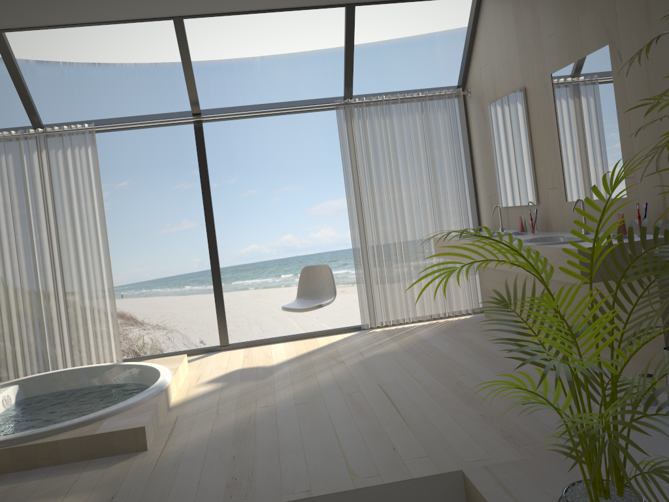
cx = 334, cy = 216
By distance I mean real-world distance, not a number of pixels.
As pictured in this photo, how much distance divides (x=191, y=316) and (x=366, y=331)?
34.9 feet

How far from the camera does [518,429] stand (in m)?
2.66

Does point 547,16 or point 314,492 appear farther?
point 547,16

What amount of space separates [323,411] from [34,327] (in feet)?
9.61

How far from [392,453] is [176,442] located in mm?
1185

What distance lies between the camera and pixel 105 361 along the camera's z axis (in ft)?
16.1

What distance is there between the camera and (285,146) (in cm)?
1548

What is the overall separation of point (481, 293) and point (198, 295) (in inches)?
431

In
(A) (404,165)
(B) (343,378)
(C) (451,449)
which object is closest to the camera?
(C) (451,449)

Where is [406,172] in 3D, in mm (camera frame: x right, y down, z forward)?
(656, -400, 5253)

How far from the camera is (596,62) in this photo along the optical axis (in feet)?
11.1

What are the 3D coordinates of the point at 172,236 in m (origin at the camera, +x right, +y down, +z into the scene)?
(-4.17, 0.52, 14.90)

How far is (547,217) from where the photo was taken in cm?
417

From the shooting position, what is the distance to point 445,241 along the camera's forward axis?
486 centimetres

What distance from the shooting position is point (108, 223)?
1426cm

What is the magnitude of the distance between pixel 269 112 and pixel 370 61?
10.9 m

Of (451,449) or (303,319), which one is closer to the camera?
(451,449)

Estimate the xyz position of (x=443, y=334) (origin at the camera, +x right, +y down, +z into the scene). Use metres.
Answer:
(0.89, 0.97, 4.73)

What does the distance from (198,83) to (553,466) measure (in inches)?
566

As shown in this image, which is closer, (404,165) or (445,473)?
(445,473)

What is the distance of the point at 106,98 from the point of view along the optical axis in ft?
47.2

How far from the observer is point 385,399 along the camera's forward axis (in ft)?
10.8

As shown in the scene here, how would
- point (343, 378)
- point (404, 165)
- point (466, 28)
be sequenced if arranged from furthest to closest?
1. point (466, 28)
2. point (404, 165)
3. point (343, 378)
